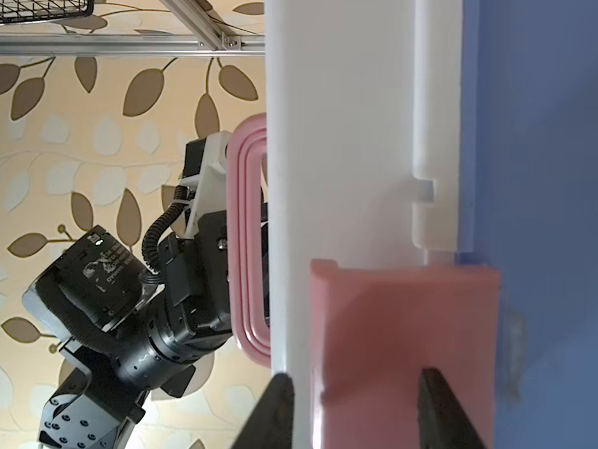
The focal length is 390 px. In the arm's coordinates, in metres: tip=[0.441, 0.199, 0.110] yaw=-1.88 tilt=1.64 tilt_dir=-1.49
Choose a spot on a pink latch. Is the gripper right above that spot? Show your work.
Pink latch: at (400, 342)
Where the gripper would land: (365, 391)
Gap right in the image ≈ 0.011 m
Gap up in the image ≈ -0.004 m
Image right, in the arm's axes = (cos(yaw), sin(yaw)) = (cos(-1.88), sin(-1.88)) = (-0.304, -0.953)
Image up, in the arm's axes = (-sin(yaw), cos(yaw)) = (0.953, -0.304)
Move = gap right * image right + gap up * image up = 0.011 * (-0.304, -0.953) + (-0.004) * (0.953, -0.304) = (-0.007, -0.009) m
New position = tip + move = (0.441, 0.199) + (-0.007, -0.009) = (0.434, 0.190) m
Length of the move = sqrt((-0.007)^2 + (-0.009)^2) = 0.011 m
Lined up (within 0.02 m)? 0.011 < 0.02, so yes
